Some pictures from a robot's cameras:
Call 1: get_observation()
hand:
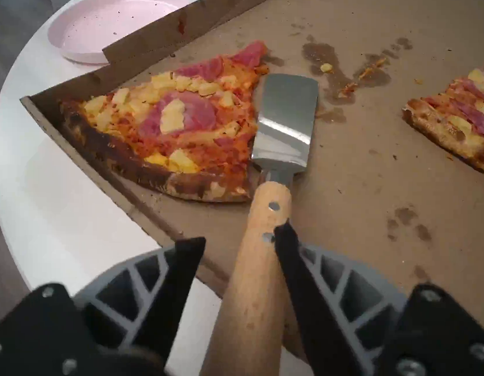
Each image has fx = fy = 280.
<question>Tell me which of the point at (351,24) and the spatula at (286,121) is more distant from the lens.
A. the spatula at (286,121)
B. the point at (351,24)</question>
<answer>B</answer>
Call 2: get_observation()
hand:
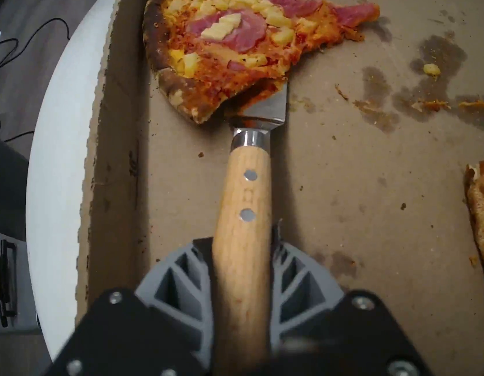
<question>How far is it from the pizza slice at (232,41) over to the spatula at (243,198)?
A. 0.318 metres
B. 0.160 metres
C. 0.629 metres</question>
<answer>B</answer>
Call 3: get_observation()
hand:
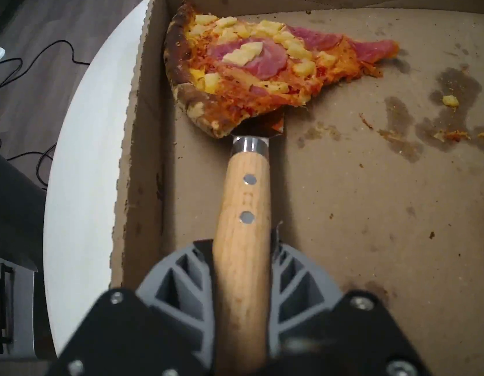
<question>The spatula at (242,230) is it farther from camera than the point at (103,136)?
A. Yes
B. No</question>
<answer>B</answer>
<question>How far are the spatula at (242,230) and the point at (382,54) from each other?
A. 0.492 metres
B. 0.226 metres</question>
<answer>B</answer>
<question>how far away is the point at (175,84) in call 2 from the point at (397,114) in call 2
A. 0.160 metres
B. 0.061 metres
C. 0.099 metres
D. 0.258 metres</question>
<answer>A</answer>
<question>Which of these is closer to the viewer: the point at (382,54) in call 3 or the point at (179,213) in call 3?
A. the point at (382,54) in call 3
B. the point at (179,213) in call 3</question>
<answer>B</answer>
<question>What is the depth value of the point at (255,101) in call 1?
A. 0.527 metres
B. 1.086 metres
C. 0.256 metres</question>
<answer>C</answer>
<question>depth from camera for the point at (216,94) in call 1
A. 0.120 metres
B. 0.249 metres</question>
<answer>B</answer>
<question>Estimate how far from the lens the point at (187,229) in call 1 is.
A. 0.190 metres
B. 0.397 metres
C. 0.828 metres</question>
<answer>A</answer>
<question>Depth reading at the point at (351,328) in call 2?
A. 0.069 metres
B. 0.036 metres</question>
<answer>A</answer>
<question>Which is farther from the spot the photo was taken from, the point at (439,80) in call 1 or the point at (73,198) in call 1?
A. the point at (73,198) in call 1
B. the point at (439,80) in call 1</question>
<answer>B</answer>
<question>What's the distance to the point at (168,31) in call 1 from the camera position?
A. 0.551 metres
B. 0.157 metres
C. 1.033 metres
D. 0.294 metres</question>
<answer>D</answer>
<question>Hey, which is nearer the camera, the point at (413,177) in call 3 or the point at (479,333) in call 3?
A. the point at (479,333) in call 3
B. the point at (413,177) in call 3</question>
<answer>A</answer>
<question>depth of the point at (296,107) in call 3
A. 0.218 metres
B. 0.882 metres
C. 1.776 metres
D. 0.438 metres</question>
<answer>A</answer>
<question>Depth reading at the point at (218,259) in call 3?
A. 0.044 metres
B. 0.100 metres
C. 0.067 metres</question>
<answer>B</answer>
